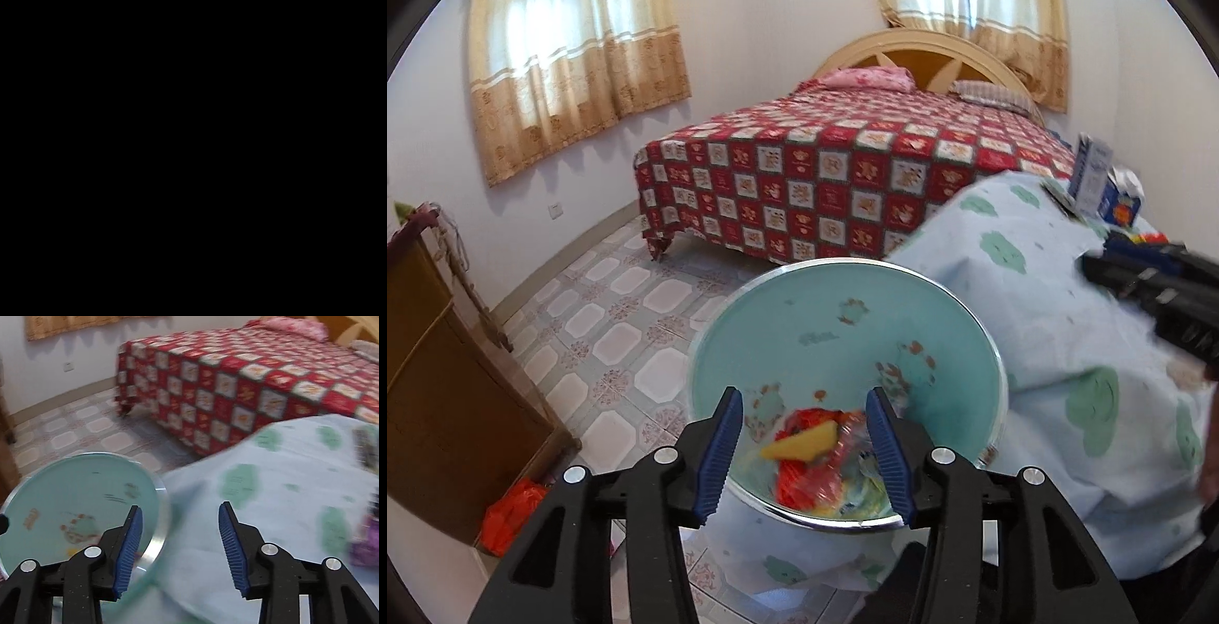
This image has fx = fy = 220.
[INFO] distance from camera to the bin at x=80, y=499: 1.1 feet
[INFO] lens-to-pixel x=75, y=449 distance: 4.3 feet
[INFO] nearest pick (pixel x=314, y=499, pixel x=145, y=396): pixel x=314, y=499
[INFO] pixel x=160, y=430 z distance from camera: 4.8 feet
